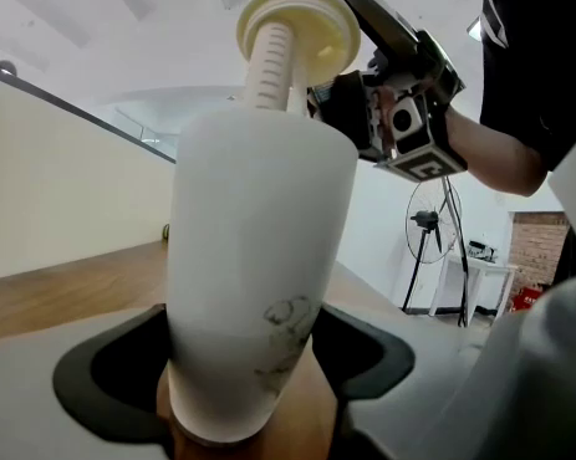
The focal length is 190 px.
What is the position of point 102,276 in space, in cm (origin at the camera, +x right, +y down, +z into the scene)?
(-27.9, 8.0, 20.0)

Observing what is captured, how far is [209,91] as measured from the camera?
1673 millimetres

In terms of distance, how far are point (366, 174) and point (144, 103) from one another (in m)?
3.809

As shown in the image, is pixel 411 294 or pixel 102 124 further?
pixel 411 294

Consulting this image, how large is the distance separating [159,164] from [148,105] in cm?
365.5

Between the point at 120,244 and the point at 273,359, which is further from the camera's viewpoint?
the point at 120,244

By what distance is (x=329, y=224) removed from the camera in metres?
0.065

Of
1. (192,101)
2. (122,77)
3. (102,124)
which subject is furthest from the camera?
(192,101)

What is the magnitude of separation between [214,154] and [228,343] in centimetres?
6.5

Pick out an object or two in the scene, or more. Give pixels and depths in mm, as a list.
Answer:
- tall white plastic bottle (255, 262): 57 mm

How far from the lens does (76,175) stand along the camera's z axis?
0.184 meters

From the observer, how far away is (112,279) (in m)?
0.206

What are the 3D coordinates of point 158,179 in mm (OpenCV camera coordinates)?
(-371, -146, 448)

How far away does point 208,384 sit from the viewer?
61mm

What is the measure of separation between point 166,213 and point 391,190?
202.5 centimetres

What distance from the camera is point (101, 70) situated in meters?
1.358

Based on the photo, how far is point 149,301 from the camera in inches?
7.60

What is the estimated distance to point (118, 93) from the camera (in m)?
1.468
